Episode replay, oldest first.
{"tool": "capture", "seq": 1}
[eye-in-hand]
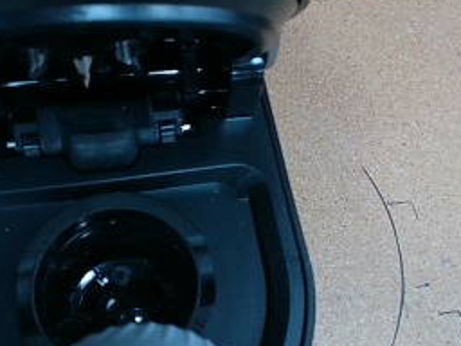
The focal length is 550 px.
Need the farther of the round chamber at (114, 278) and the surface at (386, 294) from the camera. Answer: Comparing the round chamber at (114, 278) with the surface at (386, 294), the object at greater depth is the surface at (386, 294).
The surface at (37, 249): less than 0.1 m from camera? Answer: Nope.
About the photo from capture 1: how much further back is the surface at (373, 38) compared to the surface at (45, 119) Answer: From the viewpoint, the surface at (373, 38) is farther than the surface at (45, 119) by approximately 0.398 m.
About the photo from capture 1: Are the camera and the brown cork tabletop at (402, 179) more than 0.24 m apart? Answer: Yep.
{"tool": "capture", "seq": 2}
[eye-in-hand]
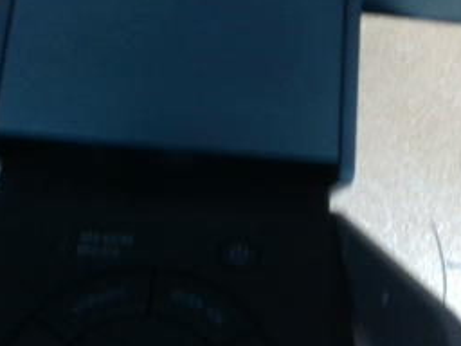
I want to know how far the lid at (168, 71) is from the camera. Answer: The lid at (168, 71) appears at a camera distance of 0.177 m.
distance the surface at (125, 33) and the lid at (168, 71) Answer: The surface at (125, 33) and the lid at (168, 71) sit about 0.019 m from each other.
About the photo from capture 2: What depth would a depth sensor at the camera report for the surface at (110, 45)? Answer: The range from the camera to the surface at (110, 45) is 0.177 m.
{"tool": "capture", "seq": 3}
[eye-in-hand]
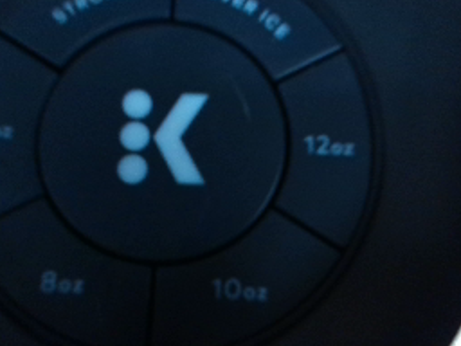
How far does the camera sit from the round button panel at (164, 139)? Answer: The distance between the lens and the round button panel at (164, 139) is 0.088 m.
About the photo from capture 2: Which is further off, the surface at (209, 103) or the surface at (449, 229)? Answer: From the camera's viewpoint, the farther of the surface at (209, 103) and the surface at (449, 229) is the surface at (449, 229).
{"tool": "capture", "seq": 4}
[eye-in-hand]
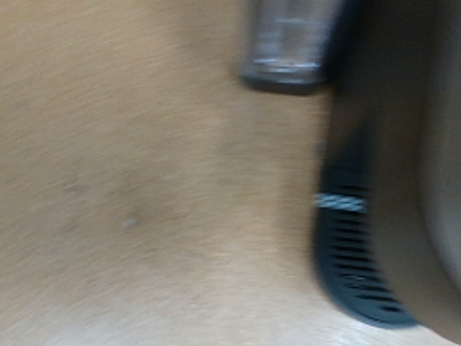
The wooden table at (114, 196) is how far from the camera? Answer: The wooden table at (114, 196) lies at roughly 0.434 m from the camera.
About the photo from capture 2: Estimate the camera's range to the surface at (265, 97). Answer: The surface at (265, 97) sits 0.179 m from the camera.
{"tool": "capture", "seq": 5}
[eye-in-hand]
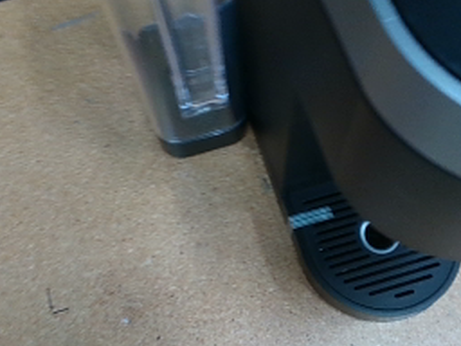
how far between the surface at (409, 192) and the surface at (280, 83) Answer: Measured point to point, the surface at (409, 192) and the surface at (280, 83) are 0.128 m apart.
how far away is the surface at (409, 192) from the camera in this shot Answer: In this image, the depth of the surface at (409, 192) is roughly 0.191 m.
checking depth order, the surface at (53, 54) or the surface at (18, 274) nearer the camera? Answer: Measured from the camera, the closer of the surface at (53, 54) and the surface at (18, 274) is the surface at (18, 274).
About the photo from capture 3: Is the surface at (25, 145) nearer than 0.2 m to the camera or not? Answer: Yep.
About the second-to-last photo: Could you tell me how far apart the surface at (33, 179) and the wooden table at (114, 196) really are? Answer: The distance from the surface at (33, 179) to the wooden table at (114, 196) is 0.066 m.
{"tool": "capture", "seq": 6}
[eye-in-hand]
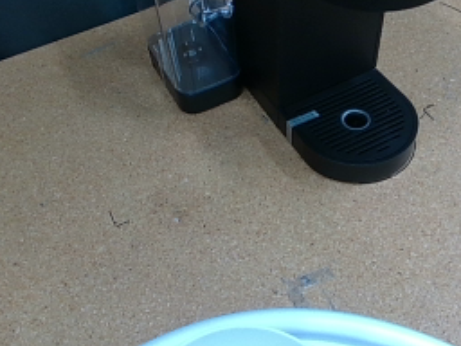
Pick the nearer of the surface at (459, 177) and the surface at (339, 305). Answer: Between the surface at (459, 177) and the surface at (339, 305), the one more in the foreground is the surface at (339, 305).
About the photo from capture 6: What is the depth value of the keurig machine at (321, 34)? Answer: The photo places the keurig machine at (321, 34) at a depth of 0.516 m.
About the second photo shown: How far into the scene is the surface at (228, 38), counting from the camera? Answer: The surface at (228, 38) has a depth from the camera of 0.181 m.
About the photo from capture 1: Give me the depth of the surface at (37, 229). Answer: The depth of the surface at (37, 229) is 0.176 m.
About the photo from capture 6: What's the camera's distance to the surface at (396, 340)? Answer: From the lens, the surface at (396, 340) is about 0.249 m away.
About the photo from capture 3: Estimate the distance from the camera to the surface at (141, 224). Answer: Relative to the camera, the surface at (141, 224) sits at a depth of 0.086 m.
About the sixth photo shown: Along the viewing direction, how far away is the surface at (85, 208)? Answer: The camera sees the surface at (85, 208) at a depth of 0.540 m.
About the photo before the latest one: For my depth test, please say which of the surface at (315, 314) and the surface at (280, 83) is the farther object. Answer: Between the surface at (315, 314) and the surface at (280, 83), the one lying at greater depth is the surface at (315, 314).
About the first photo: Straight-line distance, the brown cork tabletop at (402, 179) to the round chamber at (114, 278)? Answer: The distance from the brown cork tabletop at (402, 179) to the round chamber at (114, 278) is 0.364 m.
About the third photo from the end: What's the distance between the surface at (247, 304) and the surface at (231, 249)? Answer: Measured point to point, the surface at (247, 304) and the surface at (231, 249) are 0.042 m apart.
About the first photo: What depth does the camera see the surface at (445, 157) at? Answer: Looking through the camera, the surface at (445, 157) is about 0.514 m away.
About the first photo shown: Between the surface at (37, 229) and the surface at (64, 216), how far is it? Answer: distance from the surface at (64, 216) to the surface at (37, 229) is roughly 0.013 m
